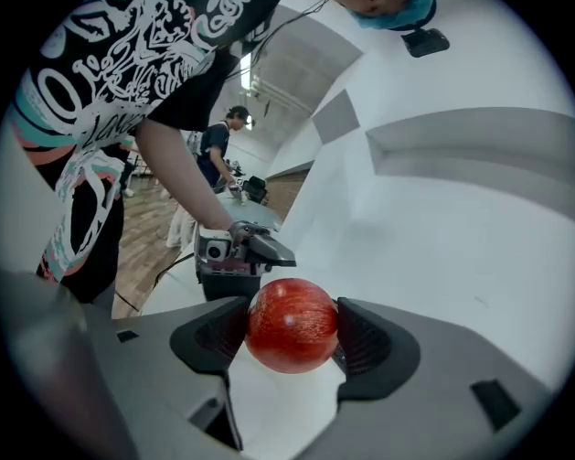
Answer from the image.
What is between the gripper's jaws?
It is a round, shiny red object that looks like an apple or a tomato.
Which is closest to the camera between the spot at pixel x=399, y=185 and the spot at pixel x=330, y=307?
the spot at pixel x=330, y=307
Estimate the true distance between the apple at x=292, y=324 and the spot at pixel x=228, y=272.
16.7 cm
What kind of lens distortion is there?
Wide-angle fisheye, with dark corners
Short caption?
Gripper holding a round red object
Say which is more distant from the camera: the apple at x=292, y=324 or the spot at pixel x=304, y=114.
the spot at pixel x=304, y=114
